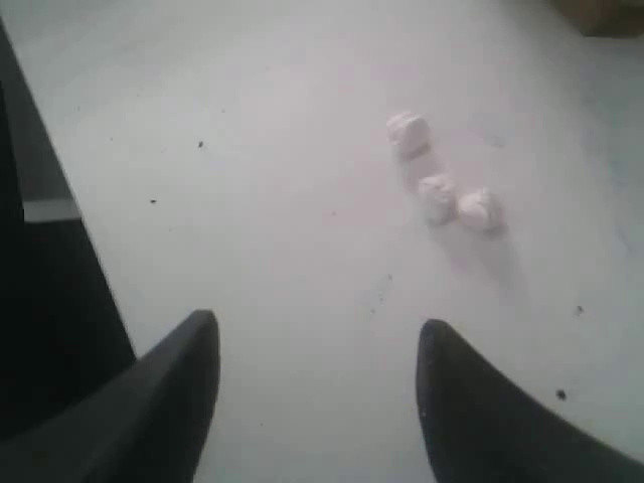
Q: Depth estimate for the point at <166, 113>, please. I need it in inches. Number only.
A: 11.5
Q: please estimate depth for the point at <461, 52>
I need it in inches. Number only.
A: 11.5
Q: Which is farther from the spot the photo was taken from, the point at <109, 349> or the point at <435, 392>?
A: point at <109, 349>
Q: From where this photo was taken, how far away is the point at <154, 236> in inches? Number only.
A: 10.9
